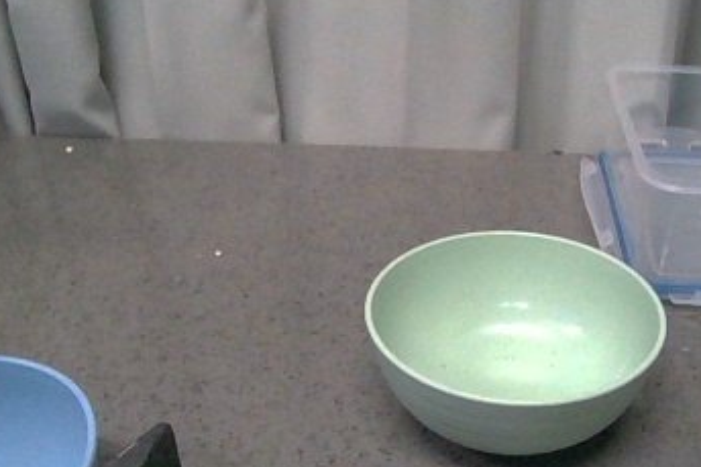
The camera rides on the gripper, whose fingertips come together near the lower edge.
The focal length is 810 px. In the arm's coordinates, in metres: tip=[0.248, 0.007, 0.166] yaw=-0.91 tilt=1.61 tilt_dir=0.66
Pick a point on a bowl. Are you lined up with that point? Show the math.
Bowl: pixel (518, 339)
Going straight down, the gripper lands: below the picture
Error right in the picture ≈ 0.033 m
Error up in the picture ≈ 0.279 m
Picture right, in the arm's axes = (cos(yaw), sin(yaw)) = (cos(-0.91), sin(-0.91)) = (0.614, -0.790)
Picture up, in the arm's axes = (-sin(yaw), cos(yaw)) = (0.790, 0.614)
Move = error right × picture right + error up × picture up = 0.033 × (0.614, -0.790) + 0.279 × (0.790, 0.614) = (0.241, 0.145) m
New position = tip + move = (0.248, 0.007) + (0.241, 0.145) = (0.489, 0.152) m
Length of the move = √(0.241² + 0.145²) = 0.281 m
Lined up (within 0.02 m)? 0.281 ≥ 0.02, so no
